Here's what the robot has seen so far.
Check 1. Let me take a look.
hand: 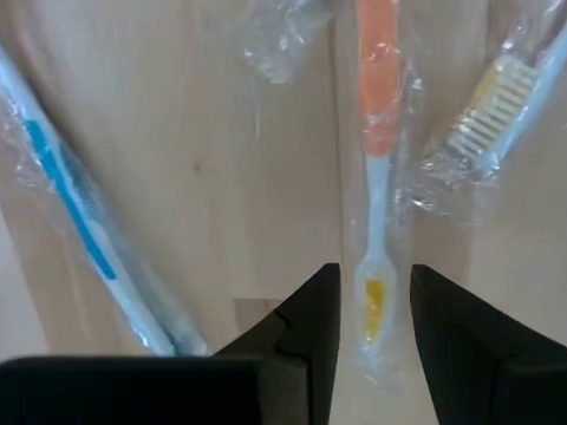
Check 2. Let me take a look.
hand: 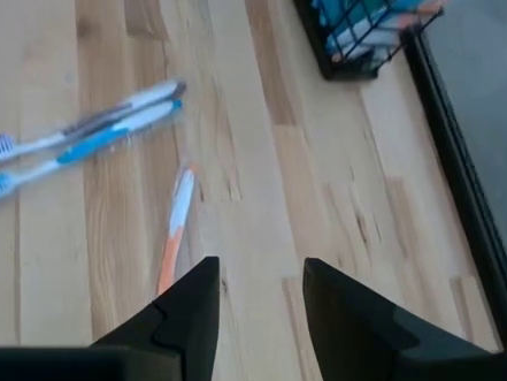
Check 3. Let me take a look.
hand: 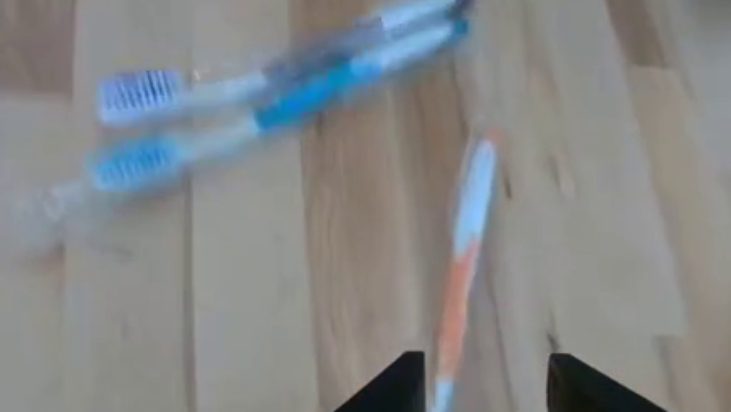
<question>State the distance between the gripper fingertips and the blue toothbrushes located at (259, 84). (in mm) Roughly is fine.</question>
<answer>184</answer>
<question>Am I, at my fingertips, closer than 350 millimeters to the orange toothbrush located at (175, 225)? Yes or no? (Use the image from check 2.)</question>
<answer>yes</answer>
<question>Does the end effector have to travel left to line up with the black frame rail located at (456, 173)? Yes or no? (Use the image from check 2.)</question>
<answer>no</answer>
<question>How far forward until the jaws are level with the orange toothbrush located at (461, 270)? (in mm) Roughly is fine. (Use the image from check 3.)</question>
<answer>129</answer>
